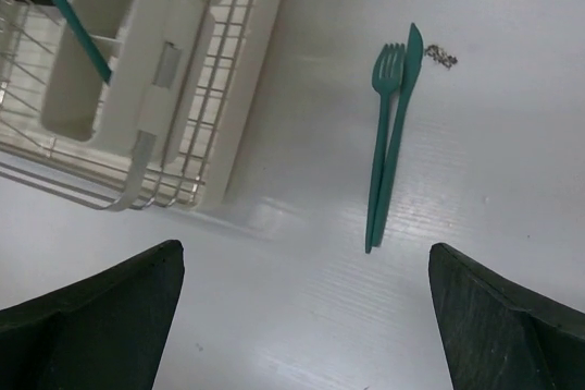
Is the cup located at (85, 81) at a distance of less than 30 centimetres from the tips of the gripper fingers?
yes
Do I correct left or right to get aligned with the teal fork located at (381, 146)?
That's right.
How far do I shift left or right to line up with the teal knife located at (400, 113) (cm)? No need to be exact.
Estimate: 7 centimetres to the right.
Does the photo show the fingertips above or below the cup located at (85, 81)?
In the photo, the fingertips are below the cup located at (85, 81).
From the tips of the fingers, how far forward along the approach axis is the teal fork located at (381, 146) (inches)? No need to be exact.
Roughly 7 inches ahead of the tips.
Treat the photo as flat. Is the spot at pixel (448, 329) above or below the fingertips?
In the photo, the spot at pixel (448, 329) is below the fingertips.
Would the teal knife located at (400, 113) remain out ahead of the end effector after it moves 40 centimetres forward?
no
